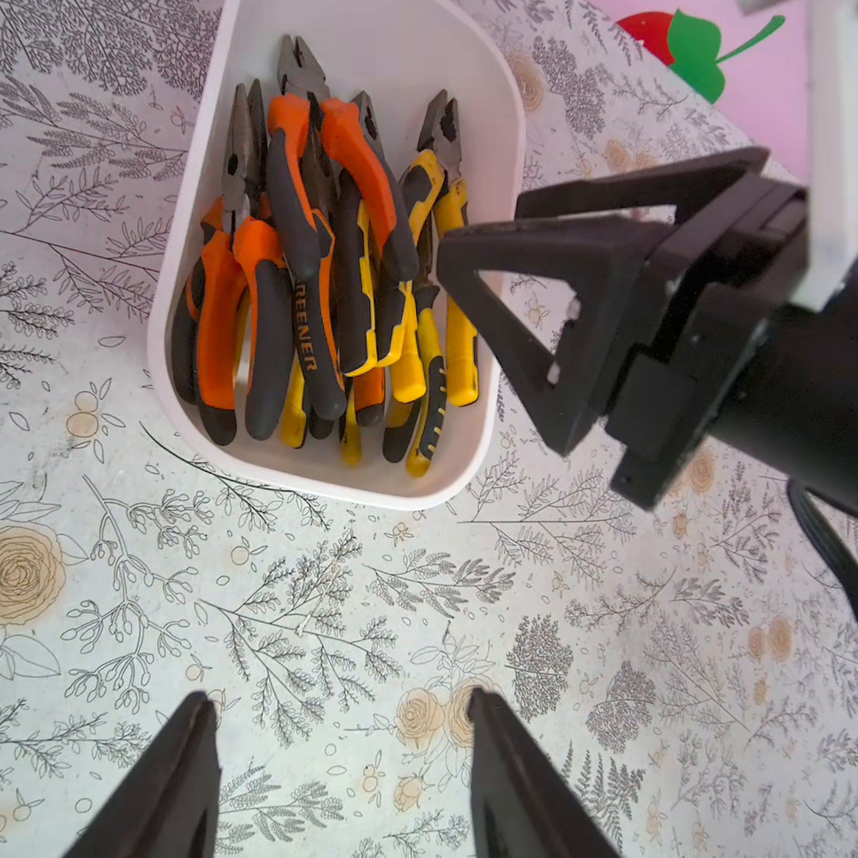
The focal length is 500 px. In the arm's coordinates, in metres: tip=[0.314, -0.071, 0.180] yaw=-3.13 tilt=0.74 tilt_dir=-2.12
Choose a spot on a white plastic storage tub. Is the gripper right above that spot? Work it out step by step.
White plastic storage tub: pixel (393, 42)
Where the gripper would land: (204, 581)
Offset right in the picture ≈ 0.075 m
Offset up in the picture ≈ 0.257 m
Picture right, in the arm's axes = (cos(yaw), sin(yaw)) = (cos(-3.13), sin(-3.13)) = (-1.000, -0.012)
Picture up, in the arm's axes = (-sin(yaw), cos(yaw)) = (0.012, -1.000)
Move = offset right * picture right + offset up * picture up = 0.075 * (-1.000, -0.012) + 0.257 * (0.012, -1.000) = (-0.072, -0.258) m
Goal = tip + move = (0.314, -0.071) + (-0.072, -0.258) = (0.242, -0.329) m
Distance to move = sqrt((-0.072)^2 + (-0.258)^2) = 0.268 m
Lined up (within 0.02 m)? 0.268 >= 0.02, so no
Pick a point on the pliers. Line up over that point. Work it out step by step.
Pliers: pixel (243, 264)
Where the gripper would land: (204, 581)
Offset right in the picture ≈ 0.000 m
Offset up in the picture ≈ 0.128 m
Picture right, in the arm's axes = (cos(yaw), sin(yaw)) = (cos(-3.13), sin(-3.13)) = (-1.000, -0.012)
Picture up, in the arm's axes = (-sin(yaw), cos(yaw)) = (0.012, -1.000)
Move = offset right * picture right + offset up * picture up = 0.000 * (-1.000, -0.012) + 0.128 * (0.012, -1.000) = (0.002, -0.128) m
Goal = tip + move = (0.314, -0.071) + (0.002, -0.128) = (0.316, -0.199) m
Distance to move = sqrt(0.002^2 + (-0.128)^2) = 0.128 m
Already lined up (within 0.02 m)? 0.128 >= 0.02, so no
